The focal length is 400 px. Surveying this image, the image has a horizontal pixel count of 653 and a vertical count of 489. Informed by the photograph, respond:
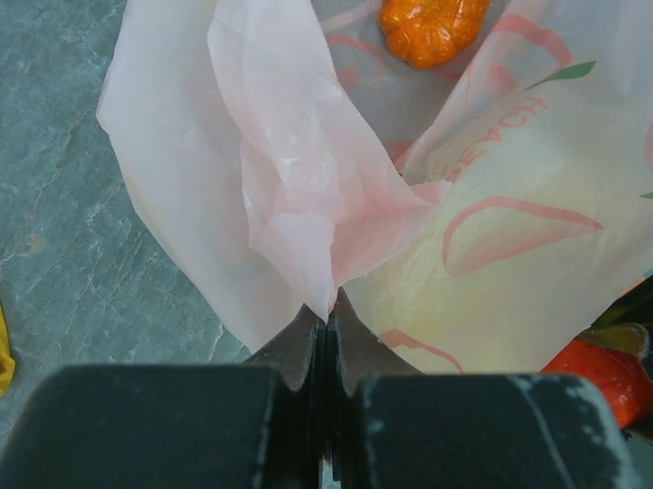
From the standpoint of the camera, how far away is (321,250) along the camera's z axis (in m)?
0.125

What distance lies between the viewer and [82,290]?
33.7cm

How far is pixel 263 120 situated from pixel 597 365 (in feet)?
0.698

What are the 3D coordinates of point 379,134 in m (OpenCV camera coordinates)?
(0.040, -0.095, 0.342)

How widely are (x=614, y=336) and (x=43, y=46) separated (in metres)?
0.454

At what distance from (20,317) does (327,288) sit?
34.3cm

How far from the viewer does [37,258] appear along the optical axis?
1.097 feet

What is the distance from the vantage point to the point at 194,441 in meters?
0.030

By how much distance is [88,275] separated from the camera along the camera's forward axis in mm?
336

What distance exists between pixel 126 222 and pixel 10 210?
9.7 centimetres

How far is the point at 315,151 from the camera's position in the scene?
0.460ft

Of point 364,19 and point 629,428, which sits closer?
point 629,428

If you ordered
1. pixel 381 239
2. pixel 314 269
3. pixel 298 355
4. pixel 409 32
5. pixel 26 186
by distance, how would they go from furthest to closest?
pixel 26 186 → pixel 409 32 → pixel 381 239 → pixel 314 269 → pixel 298 355

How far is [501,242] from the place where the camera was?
220mm

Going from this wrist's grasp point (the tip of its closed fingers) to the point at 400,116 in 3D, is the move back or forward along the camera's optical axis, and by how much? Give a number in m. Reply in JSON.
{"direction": "forward", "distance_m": 0.193}

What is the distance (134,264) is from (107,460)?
34.3 centimetres

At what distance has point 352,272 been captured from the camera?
13.9cm

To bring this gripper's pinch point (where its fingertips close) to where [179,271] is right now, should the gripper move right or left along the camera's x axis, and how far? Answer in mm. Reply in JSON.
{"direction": "left", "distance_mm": 129}

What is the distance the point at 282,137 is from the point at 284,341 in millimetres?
74

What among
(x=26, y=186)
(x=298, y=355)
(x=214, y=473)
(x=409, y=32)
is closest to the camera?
(x=214, y=473)

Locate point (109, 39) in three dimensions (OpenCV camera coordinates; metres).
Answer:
(-0.187, -0.174, 0.332)

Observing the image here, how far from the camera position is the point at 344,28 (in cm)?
33.5

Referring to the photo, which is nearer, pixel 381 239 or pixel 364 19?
pixel 381 239

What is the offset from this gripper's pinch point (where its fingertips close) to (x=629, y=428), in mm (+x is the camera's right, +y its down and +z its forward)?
(165, 82, 69)

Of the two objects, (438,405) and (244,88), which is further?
(244,88)

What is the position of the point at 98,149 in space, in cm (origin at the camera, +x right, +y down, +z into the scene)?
(-19.7, -8.2, 33.4)

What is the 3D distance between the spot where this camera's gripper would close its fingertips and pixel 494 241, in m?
0.117
